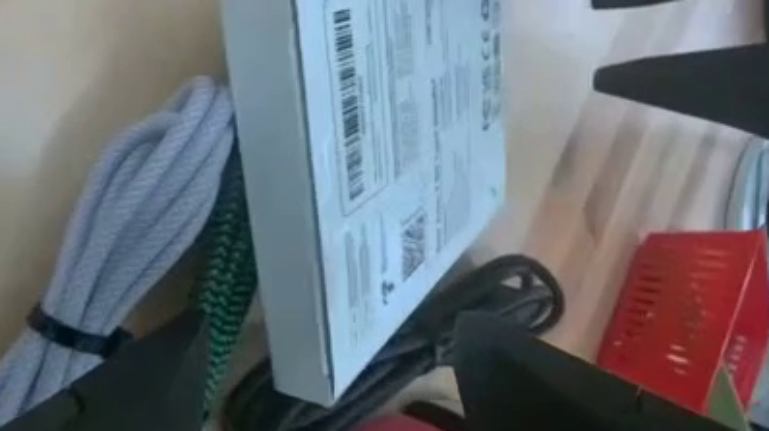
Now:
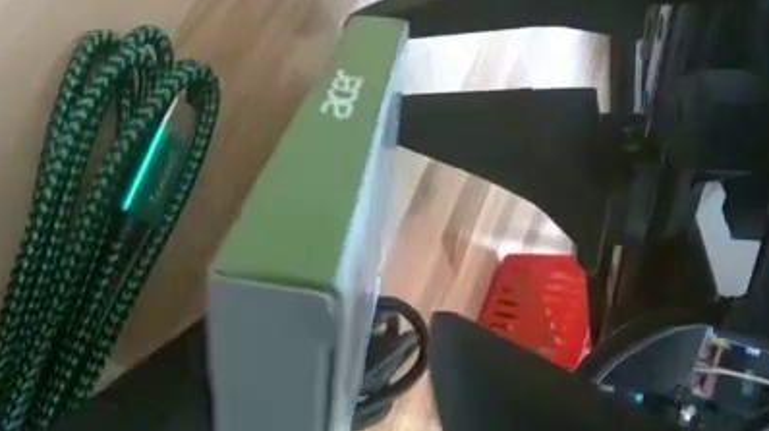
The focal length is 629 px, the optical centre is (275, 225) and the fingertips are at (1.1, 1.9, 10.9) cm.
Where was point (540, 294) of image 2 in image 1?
[687, 275]
